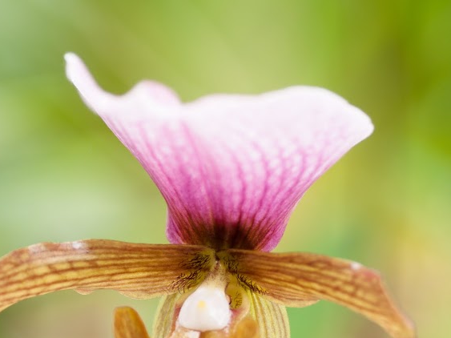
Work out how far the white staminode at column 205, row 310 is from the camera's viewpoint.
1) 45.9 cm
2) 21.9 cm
2) 21.9 cm
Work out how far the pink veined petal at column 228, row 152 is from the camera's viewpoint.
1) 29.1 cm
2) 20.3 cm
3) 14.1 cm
2) 20.3 cm
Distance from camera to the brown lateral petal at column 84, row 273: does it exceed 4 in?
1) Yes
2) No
1) Yes
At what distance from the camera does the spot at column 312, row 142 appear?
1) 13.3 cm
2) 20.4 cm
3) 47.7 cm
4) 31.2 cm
2) 20.4 cm
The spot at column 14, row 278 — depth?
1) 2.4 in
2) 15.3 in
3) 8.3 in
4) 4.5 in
3) 8.3 in
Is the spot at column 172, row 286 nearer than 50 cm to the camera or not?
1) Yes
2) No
1) Yes
